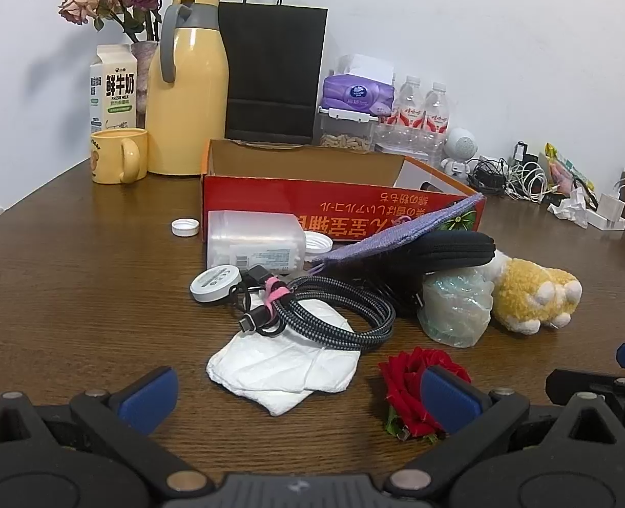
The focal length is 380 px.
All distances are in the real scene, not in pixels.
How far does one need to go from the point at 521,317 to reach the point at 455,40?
2.507ft

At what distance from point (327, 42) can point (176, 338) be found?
0.74 meters

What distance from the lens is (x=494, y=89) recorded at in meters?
0.82

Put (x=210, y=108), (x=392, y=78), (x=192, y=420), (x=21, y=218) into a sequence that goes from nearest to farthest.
(x=192, y=420) → (x=21, y=218) → (x=210, y=108) → (x=392, y=78)

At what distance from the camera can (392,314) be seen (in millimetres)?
267

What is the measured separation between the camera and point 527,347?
280mm

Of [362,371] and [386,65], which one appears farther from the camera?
[386,65]

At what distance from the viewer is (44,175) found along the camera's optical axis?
2.566 ft

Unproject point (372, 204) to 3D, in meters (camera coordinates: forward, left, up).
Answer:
(0.397, -0.063, 0.052)

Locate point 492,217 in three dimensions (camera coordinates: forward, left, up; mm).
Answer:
(627, -320, 67)

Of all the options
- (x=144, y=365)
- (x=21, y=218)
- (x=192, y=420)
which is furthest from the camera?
(x=21, y=218)

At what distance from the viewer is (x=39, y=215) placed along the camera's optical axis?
0.40 meters

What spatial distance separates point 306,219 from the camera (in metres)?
0.39

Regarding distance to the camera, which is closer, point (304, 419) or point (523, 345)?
point (304, 419)

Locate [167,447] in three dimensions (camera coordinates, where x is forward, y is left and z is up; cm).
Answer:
(16.5, 7.3, -9.7)

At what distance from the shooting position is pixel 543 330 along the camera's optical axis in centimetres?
30.8

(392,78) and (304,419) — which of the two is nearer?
(304,419)

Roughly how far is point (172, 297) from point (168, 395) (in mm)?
174

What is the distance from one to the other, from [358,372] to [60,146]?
89.7 centimetres

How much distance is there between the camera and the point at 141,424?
0.10 metres

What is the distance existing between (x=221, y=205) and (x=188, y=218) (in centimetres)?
9.7

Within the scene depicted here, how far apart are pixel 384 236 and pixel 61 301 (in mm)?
263

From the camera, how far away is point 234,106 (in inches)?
27.24
